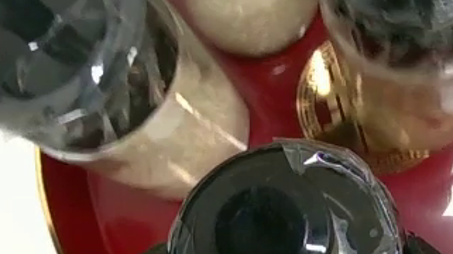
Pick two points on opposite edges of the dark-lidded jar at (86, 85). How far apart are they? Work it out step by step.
True size ≈ 5.6 cm
Opposite edges: (30, 140), (169, 7)
Size in pixels = sqrt((169 - 30)^2 + (140 - 7)^2) = 192 px
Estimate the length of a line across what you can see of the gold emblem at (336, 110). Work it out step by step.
True size ≈ 6.3 cm
Opposite edges: (302, 72), (392, 173)
Size in pixels = sqrt((392 - 302)^2 + (173 - 72)^2) = 135 px
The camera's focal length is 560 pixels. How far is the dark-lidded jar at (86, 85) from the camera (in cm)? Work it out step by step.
Depth = focal length * true size / size in pixels = 560 * 5.6 / 192 = 16.3 cm
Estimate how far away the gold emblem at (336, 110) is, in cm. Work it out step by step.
Depth = focal length * true size / size in pixels = 560 * 6.3 / 135 = 26.1 cm
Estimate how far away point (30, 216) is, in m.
0.268
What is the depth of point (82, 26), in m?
0.149
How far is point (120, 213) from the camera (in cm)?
25.8
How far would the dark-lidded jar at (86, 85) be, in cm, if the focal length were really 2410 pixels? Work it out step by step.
Depth = focal length * true size / size in pixels = 2410 * 5.6 / 192 = 70.3 cm
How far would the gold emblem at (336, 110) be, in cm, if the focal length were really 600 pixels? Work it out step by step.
Depth = focal length * true size / size in pixels = 600 * 6.3 / 135 = 28.0 cm
